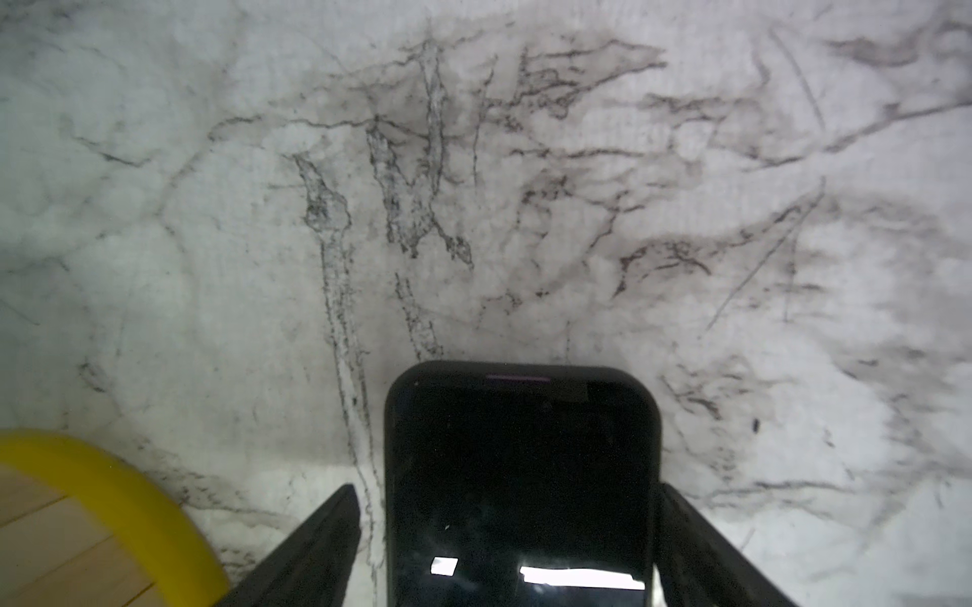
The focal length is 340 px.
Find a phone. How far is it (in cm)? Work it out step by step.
Location: (524, 449)
Edge pixels: (386, 484), (658, 484)
Apparent size = 658 - 386 = 272 px
Actual size ≈ 7.4 cm
Distance = focal length · actual size / apparent size = 340 · 7.4 / 272 = 9.2 cm
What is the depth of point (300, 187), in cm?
10.4
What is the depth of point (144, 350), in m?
0.113
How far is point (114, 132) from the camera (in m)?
0.108
